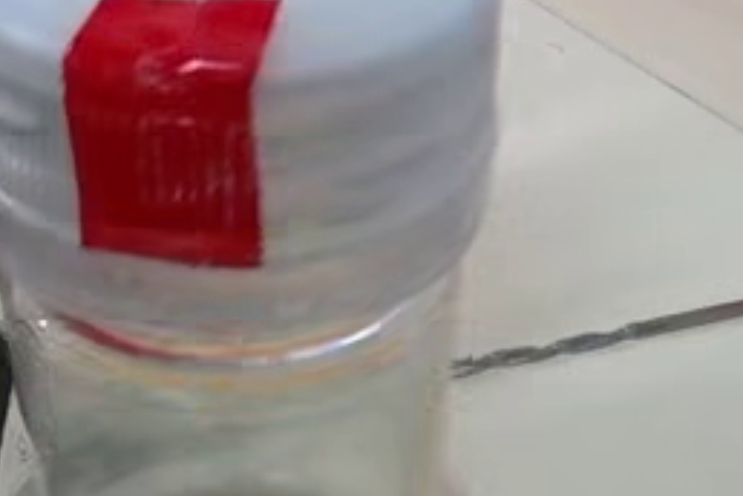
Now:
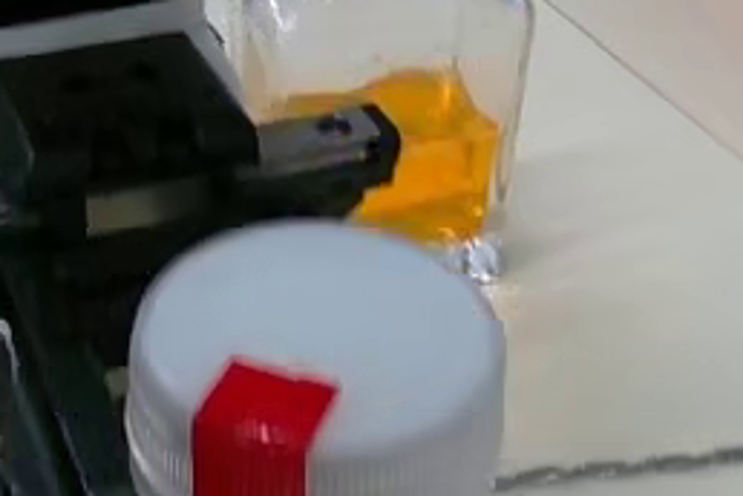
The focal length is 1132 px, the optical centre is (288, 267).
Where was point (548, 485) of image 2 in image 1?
[459, 377]
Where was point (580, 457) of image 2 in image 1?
[489, 347]
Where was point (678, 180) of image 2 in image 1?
[551, 72]
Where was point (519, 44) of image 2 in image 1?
out of view
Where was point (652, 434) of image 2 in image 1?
[561, 317]
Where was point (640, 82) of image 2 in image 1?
out of view
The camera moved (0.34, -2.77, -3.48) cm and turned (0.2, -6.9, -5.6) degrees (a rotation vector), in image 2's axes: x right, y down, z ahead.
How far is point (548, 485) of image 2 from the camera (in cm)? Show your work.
Same point in image 1: (459, 377)
Lens distortion: small
Corrected for the turn = (459, 377) rotated by (-0.2, 6.9, 5.6) degrees = (589, 407)
Disparity in y = 407 − 485 = -78 px
Pixels from centre = 407 − 267 = 140 px
Depth = (focal length × move down − pixels from centre × move ahead) ÷ disparity = (1132 × (-2.77) − 140 × (-3.48)) ÷ (-78) = (-3135.64 − (-487.2)) ÷ (-78) = -2648.44 ÷ (-78) = 34.0 cm
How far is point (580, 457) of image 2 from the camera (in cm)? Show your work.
Same point in image 1: (489, 347)
Lens distortion: small
Corrected for the turn = (489, 347) rotated by (-0.2, 6.9, 5.6) degrees = (624, 380)
Disparity in y = 380 − 457 = -77 px
Pixels from centre = 380 − 267 = 113 px
Depth = (focal length × move down − pixels from centre × move ahead) ÷ disparity = (1132 × (-2.77) − 113 × (-3.48)) ÷ (-77) = (-3135.64 − (-393.24)) ÷ (-77) = -2742.4 ÷ (-77) = 35.6 cm
